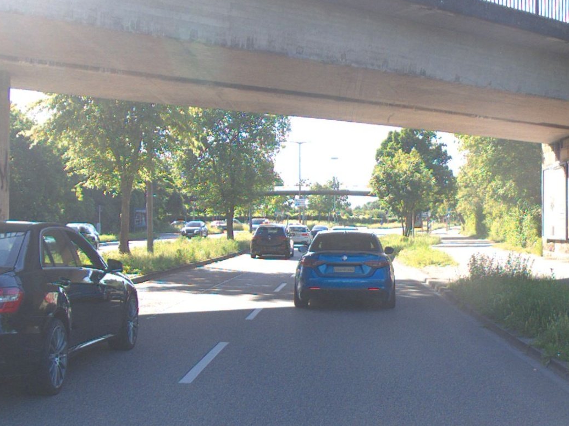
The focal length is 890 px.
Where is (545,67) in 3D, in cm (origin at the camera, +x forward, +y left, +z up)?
(2228, -667, 355)

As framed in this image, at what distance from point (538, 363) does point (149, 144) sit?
2624 centimetres

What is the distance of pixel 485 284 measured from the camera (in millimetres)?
16960

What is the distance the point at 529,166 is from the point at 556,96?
18.3 metres

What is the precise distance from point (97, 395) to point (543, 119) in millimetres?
21970

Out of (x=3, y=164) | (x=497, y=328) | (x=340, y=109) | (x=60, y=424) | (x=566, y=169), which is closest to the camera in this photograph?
(x=60, y=424)

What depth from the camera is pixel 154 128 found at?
32264 millimetres

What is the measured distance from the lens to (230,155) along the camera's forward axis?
173ft

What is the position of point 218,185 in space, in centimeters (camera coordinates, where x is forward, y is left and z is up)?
(5567, 406, 164)

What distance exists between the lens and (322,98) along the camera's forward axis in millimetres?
22912

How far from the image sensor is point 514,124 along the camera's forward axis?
28.6 metres

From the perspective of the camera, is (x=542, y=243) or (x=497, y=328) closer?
(x=497, y=328)

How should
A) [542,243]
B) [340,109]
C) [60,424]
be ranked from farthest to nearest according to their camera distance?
1. [542,243]
2. [340,109]
3. [60,424]

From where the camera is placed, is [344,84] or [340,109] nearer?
[344,84]

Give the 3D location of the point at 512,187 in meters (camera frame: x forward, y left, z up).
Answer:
(44.00, -11.50, 1.24)

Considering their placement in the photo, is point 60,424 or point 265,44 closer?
point 60,424

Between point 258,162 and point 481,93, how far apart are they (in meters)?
32.7

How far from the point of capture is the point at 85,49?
16671mm

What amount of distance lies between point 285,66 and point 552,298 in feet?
27.9

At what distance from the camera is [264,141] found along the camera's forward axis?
52730 millimetres

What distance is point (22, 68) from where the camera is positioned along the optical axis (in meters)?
18.7

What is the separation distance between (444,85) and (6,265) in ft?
49.4

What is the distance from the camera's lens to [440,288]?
69.2 feet
